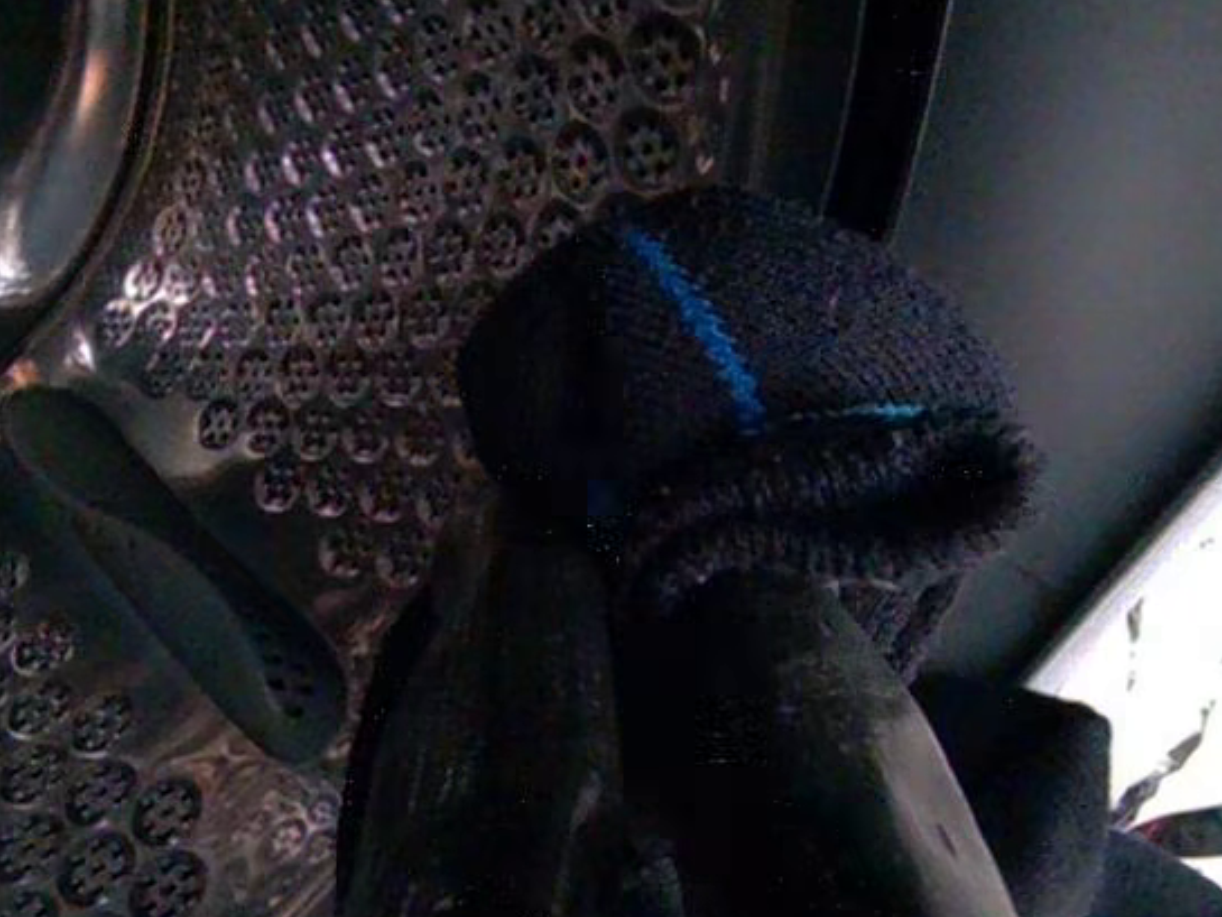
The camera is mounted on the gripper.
Q1. For this image, determine the depth of the drum paddle. (Unit: cm)
A1. 36.7

Q2. Compared to 10 cm, is the drum paddle wider? Answer yes or no.
A2. No

Q3. need distance the perforated steel drum to the dark knit garment
(Unit: cm)
A3. 35.9

Q4. Let me know the depth of the perforated steel drum. (Unit: cm)
A4. 40.4

